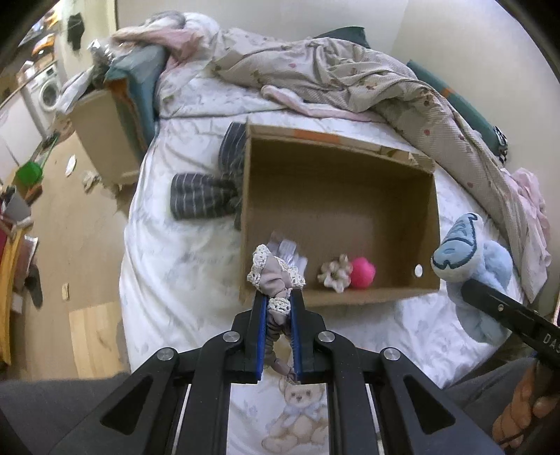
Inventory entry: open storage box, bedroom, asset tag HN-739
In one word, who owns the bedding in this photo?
Unknown

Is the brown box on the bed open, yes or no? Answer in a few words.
Yes, it is open.

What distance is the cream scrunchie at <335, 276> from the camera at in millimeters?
Depth: 298 millimetres.

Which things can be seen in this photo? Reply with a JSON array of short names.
["open brown box", "patterned white sheet", "rumpled blanket", "bright pink rounded object", "frilly cream fabric item", "dark rolled fabric", "black robot arm parts", "washing machine", "wooden floor"]

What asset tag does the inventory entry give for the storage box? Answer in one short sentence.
The asset tag is HN-739.

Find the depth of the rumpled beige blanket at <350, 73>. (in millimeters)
I'd say 571 millimetres.

